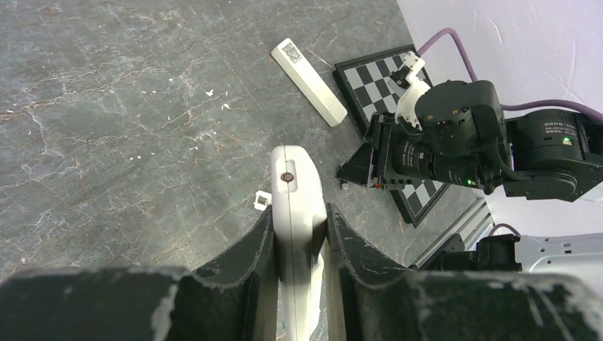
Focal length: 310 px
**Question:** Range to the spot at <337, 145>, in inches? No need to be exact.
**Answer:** 20 in.

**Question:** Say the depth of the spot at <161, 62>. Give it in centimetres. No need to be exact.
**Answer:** Close to 35 cm.

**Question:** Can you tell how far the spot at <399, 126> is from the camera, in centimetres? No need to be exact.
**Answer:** Somewhere near 39 cm.

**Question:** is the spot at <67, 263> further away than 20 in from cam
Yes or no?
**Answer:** No

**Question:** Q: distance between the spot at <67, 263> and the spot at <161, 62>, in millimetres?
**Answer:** Straight line: 224 mm.

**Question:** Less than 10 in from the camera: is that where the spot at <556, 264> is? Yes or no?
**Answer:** No

